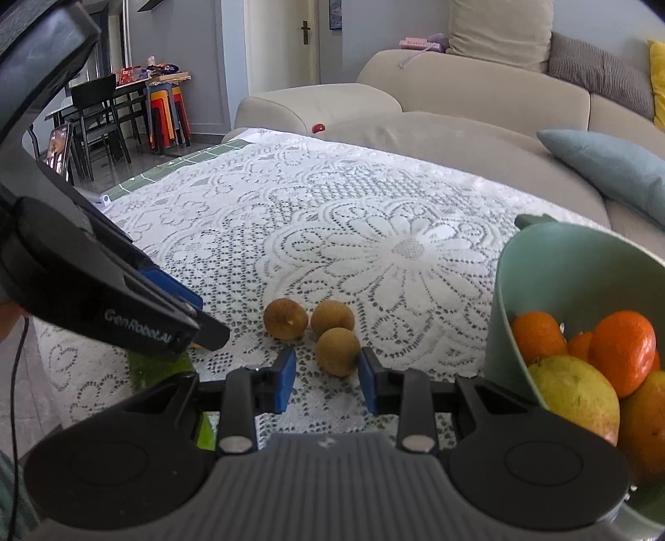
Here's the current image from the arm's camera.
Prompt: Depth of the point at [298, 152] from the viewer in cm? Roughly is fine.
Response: The camera is 54 cm from the point at [298, 152].

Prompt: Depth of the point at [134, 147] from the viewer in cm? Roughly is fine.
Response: The camera is 271 cm from the point at [134, 147].

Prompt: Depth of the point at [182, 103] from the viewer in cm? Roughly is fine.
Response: The camera is 214 cm from the point at [182, 103].

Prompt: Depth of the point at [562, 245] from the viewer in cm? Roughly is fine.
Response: The camera is 16 cm from the point at [562, 245].

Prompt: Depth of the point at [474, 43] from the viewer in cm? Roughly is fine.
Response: The camera is 87 cm from the point at [474, 43].

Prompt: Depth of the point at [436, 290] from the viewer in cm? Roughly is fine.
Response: The camera is 23 cm from the point at [436, 290].

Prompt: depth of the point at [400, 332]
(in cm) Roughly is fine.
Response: 20 cm.

